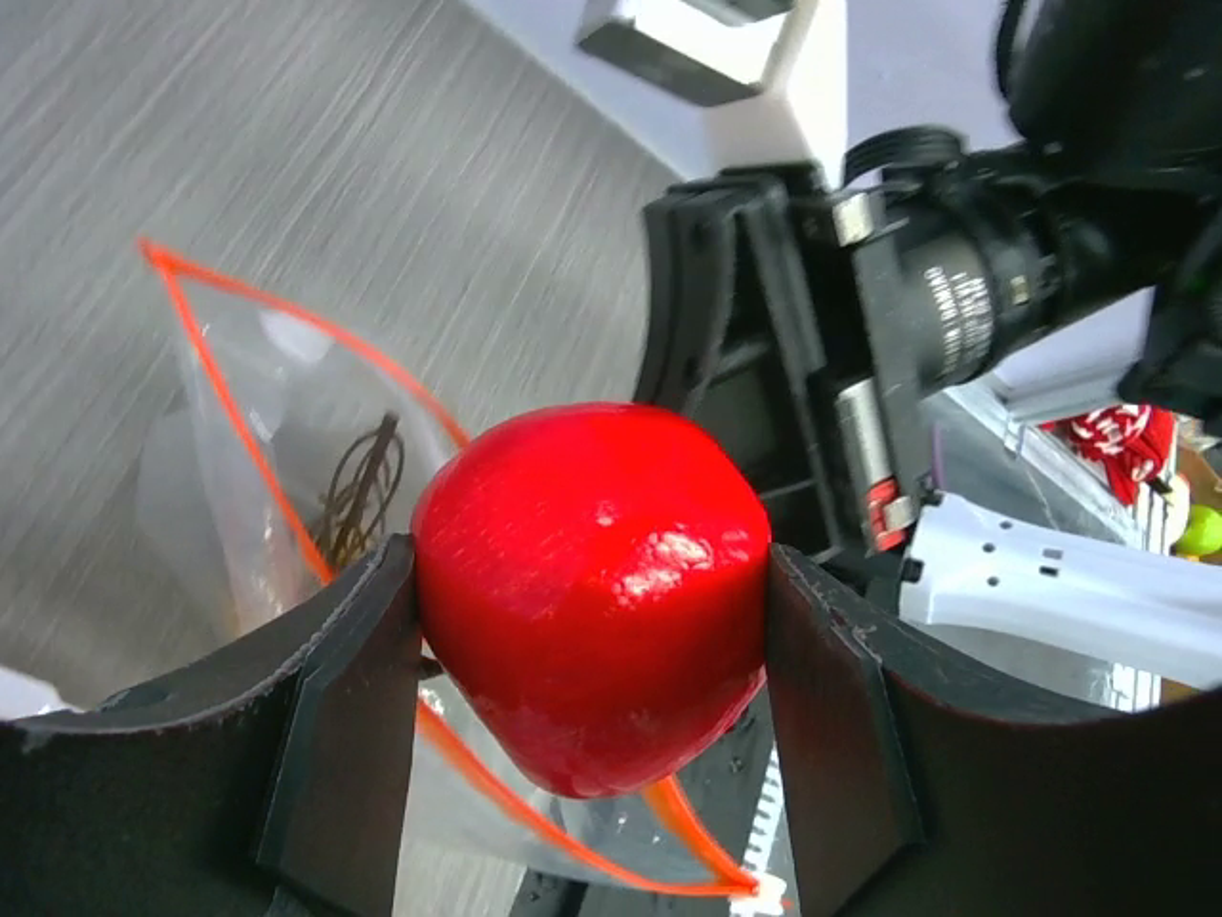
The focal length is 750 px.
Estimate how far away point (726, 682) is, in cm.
13.2
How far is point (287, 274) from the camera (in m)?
0.419
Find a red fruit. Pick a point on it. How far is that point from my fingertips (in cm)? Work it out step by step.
Where the fingertips would meet: pixel (595, 554), depth ≈ 14.9 cm
Red fruit: pixel (592, 539), depth ≈ 12.2 cm
Ahead = object depth - fingertip depth = 12.2 - 14.9 = -2.7 cm
Right of the fingertips ≈ 0.0 cm
Down from the fingertips ≈ -0.6 cm
Straight-line distance = sqrt(ahead^2 + right^2 + down^2) = sqrt((-2.7)^2 + 0.0^2 + (-0.6)^2) = 2.8 cm
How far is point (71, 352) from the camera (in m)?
0.361
